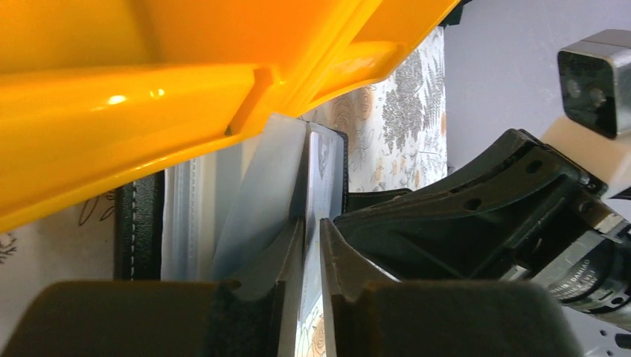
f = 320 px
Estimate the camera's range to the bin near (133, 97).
5.4 cm.
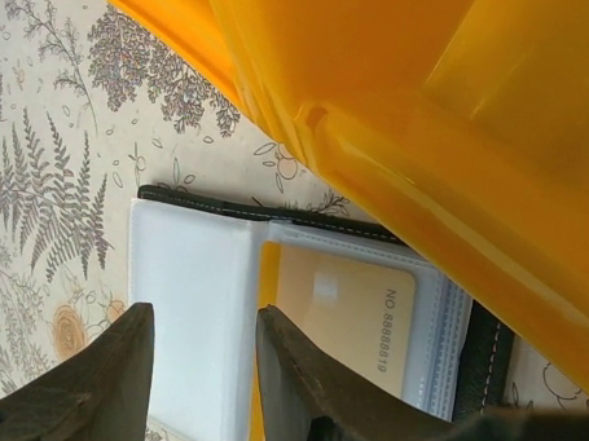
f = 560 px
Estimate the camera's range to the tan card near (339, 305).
17.3 cm.
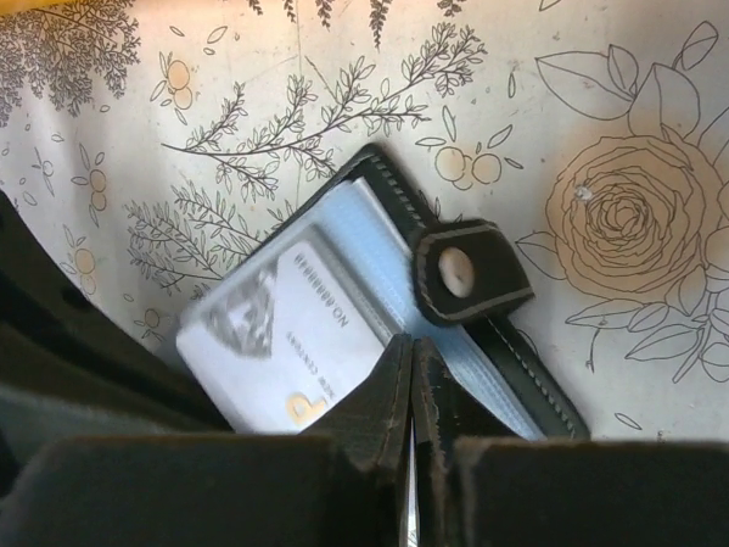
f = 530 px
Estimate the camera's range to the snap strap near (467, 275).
13.5 cm.
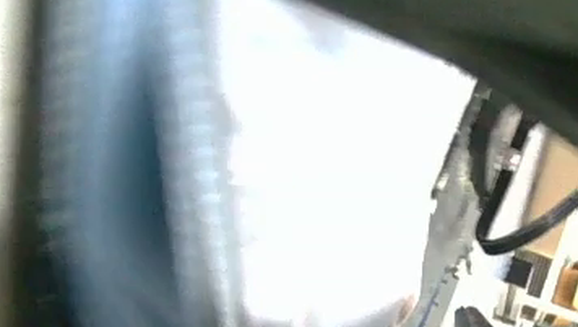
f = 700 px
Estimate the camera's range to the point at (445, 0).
6.9 cm.
